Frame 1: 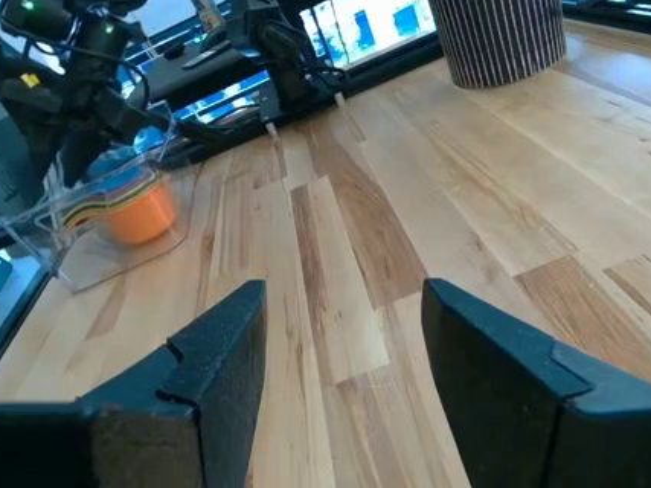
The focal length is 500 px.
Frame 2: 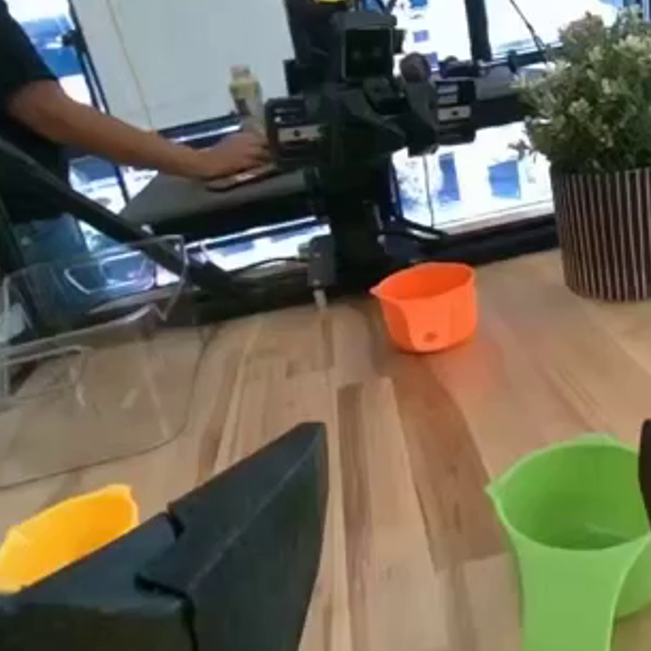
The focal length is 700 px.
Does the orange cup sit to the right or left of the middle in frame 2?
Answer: Right
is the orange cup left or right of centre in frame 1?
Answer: Left
